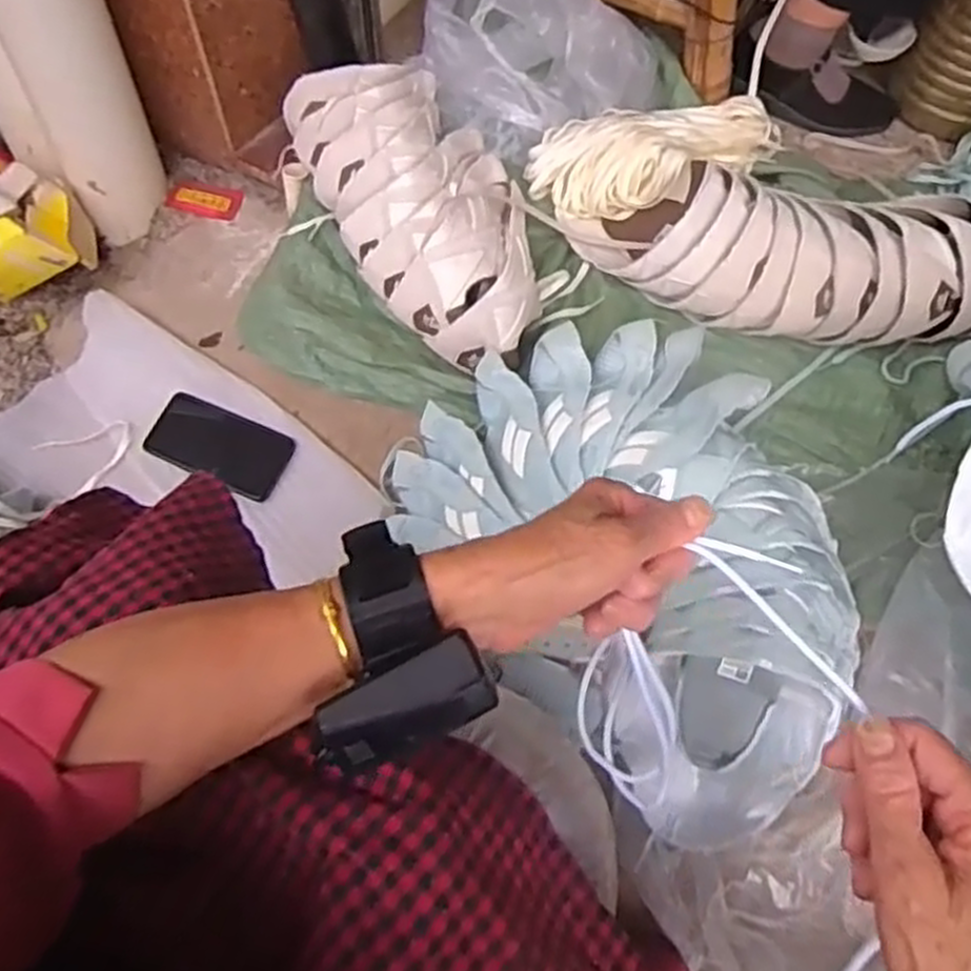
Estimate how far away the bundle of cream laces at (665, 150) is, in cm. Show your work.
Opposite edges: (527, 192), (777, 134)
Physical span parallel to the image plane ≈ 30.4 cm
Apparent span = √((777 - 527)² + (192 - 134)²) = 257 px
Focal length ≈ 830 px
Distance from the camera = focal length · physical span / apparent span = 830 · 30.4 / 257 = 98.2 cm
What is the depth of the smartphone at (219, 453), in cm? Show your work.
Opposite edges: (157, 418), (283, 474)
Physical span parallel to the image plane ≈ 14.9 cm
Apparent span = √((283 - 157)² + (474 - 418)²) = 138 px
Distance from the camera = focal length · physical span / apparent span = 830 · 14.9 / 138 = 89.6 cm
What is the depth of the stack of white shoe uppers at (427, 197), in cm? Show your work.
Opposite edges: (306, 75), (515, 350)
Physical span parallel to the image plane ≈ 37.5 cm
Apparent span = √((515 - 306)² + (350 - 75)²) = 345 px
Distance from the camera = focal length · physical span / apparent span = 830 · 37.5 / 345 = 90.2 cm
